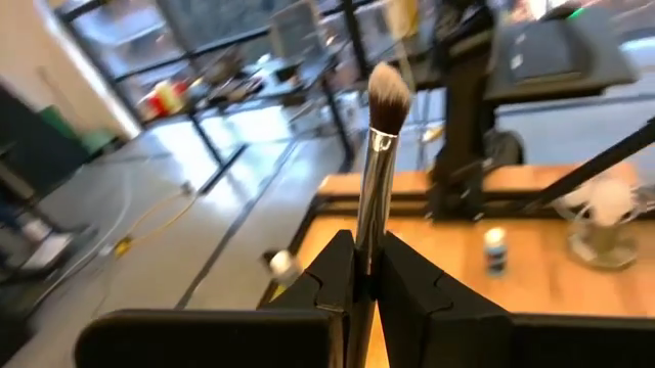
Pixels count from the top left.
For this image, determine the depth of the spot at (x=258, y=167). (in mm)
Approximately 3119 mm.
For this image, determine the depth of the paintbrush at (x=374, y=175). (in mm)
Approximately 78 mm.
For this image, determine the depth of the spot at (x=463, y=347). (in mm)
Approximately 46 mm.
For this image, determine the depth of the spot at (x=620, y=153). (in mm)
Approximately 532 mm.
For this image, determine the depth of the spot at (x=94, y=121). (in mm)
Approximately 4583 mm.
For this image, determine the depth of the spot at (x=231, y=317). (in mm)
Approximately 35 mm.
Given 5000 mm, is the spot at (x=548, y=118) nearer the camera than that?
yes
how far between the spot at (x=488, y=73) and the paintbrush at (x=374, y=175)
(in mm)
It comes to 508 mm.
